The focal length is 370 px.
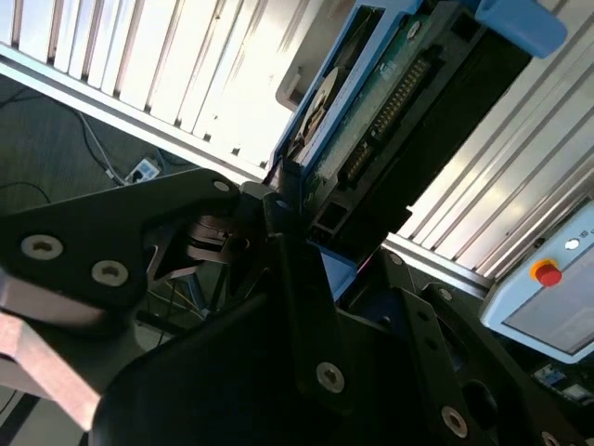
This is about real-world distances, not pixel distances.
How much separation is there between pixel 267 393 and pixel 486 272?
585 mm

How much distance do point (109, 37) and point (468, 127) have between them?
1.475 feet

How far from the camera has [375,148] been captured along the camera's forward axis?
108mm

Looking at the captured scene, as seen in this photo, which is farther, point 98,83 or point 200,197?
point 98,83

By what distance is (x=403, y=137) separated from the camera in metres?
0.10

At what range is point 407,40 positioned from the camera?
0.345ft

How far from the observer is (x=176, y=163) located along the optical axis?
1.41 metres

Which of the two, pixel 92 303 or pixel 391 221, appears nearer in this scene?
pixel 92 303

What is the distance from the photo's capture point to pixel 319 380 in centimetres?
6.5

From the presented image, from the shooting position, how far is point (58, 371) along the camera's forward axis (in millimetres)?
63

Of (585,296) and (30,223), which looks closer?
(30,223)

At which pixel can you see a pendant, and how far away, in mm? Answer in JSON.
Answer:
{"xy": [557, 289], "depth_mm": 526}

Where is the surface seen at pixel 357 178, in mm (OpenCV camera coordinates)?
(19, -13, 112)

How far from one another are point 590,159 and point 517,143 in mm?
101

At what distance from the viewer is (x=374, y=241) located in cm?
12.1

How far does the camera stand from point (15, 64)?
17.24 inches

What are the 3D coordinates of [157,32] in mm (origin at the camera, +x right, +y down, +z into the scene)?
(-157, -213, 413)

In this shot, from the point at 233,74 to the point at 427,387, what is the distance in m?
0.43
